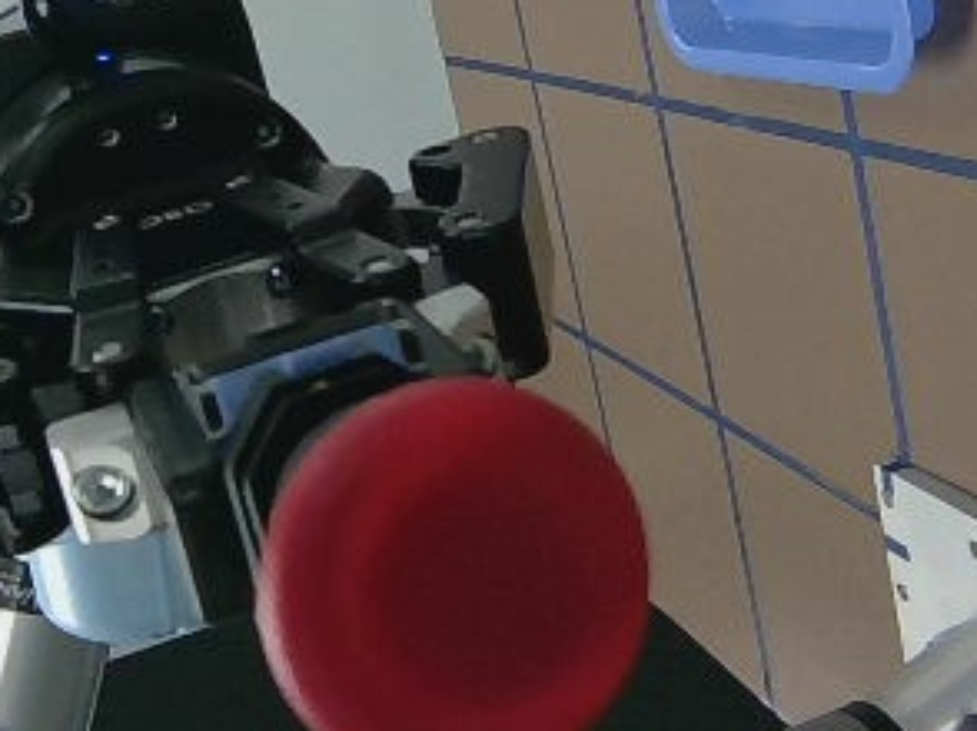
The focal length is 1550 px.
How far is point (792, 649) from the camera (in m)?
1.104
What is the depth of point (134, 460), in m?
0.219
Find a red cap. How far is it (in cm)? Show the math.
Position in the image: (460, 586)
Edge pixels: (309, 728), (598, 439)
Size in the image = sqrt((598 - 309)^2 + (728 - 439)^2) = 409 px
Actual size: about 3.8 cm
Depth = focal length * actual size / size in the image = 1550 * 3.8 / 409 = 14.4 cm
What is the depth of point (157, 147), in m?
0.304
